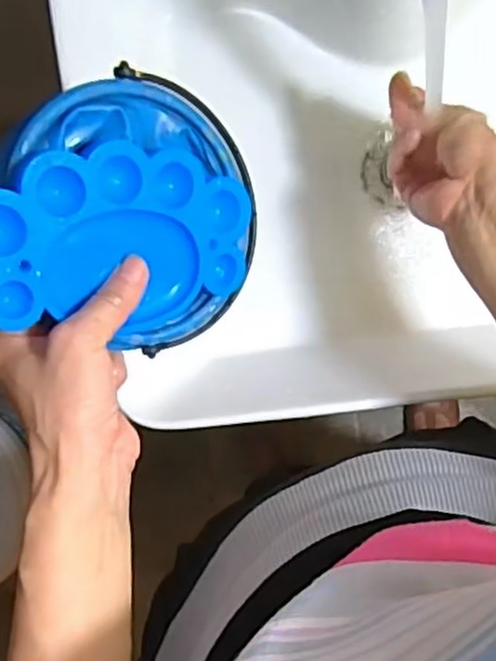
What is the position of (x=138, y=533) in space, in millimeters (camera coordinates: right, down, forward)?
(-200, 376, 1294)

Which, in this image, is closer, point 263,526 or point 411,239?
point 263,526

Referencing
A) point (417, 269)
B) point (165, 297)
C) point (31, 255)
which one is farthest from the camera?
point (417, 269)

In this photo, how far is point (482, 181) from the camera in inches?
16.55

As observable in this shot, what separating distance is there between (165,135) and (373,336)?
0.885 feet

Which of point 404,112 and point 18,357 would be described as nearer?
point 18,357

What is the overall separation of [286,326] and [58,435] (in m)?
0.299

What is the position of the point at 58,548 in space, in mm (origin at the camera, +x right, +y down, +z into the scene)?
(-93, 109, 353)

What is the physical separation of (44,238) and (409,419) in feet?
3.349

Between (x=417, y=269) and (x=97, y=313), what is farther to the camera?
(x=417, y=269)

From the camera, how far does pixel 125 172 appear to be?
382 millimetres

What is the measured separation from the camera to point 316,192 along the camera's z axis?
24.48 inches

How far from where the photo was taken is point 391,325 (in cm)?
60.6

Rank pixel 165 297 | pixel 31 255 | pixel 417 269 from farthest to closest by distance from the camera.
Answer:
pixel 417 269 > pixel 165 297 > pixel 31 255

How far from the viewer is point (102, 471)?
1.202 feet

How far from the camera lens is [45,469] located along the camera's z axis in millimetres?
361

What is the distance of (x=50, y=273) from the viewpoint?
375mm

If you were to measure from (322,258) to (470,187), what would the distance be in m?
0.214

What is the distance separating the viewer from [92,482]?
0.363 metres

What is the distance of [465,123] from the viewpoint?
43.8cm

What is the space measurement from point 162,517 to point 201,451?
0.143m

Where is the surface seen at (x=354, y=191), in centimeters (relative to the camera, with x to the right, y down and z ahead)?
(9.2, -11.7, 61.3)

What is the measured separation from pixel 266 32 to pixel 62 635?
18.58 inches
